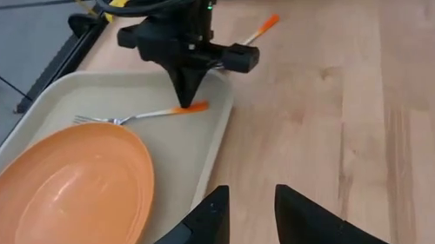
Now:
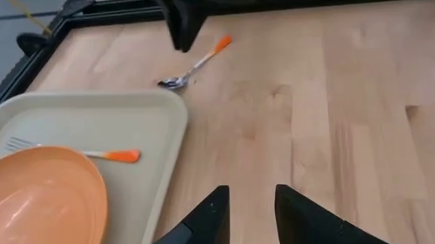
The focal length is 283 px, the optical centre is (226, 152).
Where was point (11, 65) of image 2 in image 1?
[57, 48]
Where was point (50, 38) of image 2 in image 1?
[98, 19]
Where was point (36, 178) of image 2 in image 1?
[86, 152]
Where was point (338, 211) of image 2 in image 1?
[391, 201]
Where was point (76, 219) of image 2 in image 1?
[124, 193]
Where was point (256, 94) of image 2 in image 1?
[304, 76]
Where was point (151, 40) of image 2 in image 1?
hidden
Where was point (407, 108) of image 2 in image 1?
out of view
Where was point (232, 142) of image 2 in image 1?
[278, 125]
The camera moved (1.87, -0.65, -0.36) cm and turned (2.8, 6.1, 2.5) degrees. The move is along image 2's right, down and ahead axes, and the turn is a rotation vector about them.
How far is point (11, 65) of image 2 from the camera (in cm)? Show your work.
Match in image 1: (57, 48)
Lens distortion: small
Corrected for the turn = (57, 48) rotated by (-2.8, -6.1, -2.5) degrees = (12, 65)
Parallax in x = 12 - 11 = 1 px, too small to triangulate
Depth by eye ≈ 222.9 cm
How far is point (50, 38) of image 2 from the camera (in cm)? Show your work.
Match in image 1: (98, 19)
Lens distortion: small
Corrected for the turn = (98, 19) rotated by (-2.8, -6.1, -2.5) degrees = (57, 35)
Parallax in x = 57 - 50 = 7 px, too small to triangulate
Depth by eye ≈ 58.2 cm
